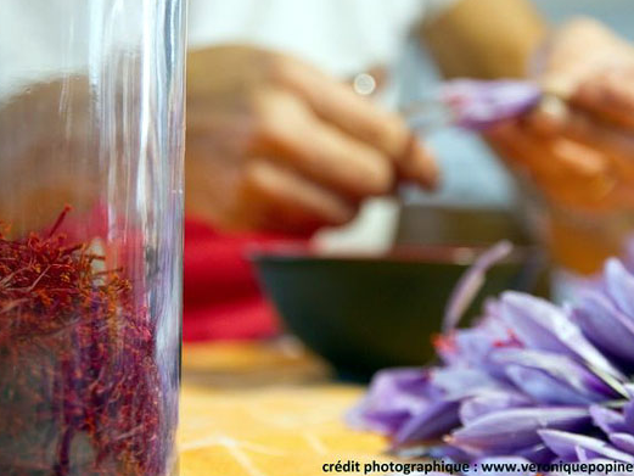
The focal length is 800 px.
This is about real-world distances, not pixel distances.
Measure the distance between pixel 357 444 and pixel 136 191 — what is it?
0.49 feet

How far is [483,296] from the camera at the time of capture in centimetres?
47

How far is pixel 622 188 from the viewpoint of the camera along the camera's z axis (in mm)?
693

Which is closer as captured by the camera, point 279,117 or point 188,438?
point 188,438

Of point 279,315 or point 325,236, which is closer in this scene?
point 279,315

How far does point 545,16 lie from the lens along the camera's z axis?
6.22 feet

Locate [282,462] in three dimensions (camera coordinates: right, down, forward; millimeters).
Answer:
(-12, 77, 274)

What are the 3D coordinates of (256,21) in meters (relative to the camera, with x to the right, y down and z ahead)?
(-0.08, -0.27, 0.99)

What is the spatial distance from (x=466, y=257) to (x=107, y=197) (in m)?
0.29

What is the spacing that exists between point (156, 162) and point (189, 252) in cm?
63

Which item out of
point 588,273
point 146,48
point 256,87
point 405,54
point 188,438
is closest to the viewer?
point 146,48

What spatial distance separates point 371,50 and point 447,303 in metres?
0.66

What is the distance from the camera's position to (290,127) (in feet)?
1.72

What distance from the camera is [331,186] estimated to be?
1.69 ft

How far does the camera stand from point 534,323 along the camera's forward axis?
0.26 m

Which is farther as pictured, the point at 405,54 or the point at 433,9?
the point at 405,54

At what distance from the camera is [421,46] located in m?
1.21

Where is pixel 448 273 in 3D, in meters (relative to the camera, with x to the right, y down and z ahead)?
(0.07, 0.02, 0.45)

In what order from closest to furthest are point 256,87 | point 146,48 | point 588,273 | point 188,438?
1. point 146,48
2. point 188,438
3. point 256,87
4. point 588,273

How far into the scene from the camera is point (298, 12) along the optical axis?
1010 mm

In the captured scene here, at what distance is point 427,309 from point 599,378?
21 cm

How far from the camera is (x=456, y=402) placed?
28 cm

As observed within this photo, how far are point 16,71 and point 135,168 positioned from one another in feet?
0.13
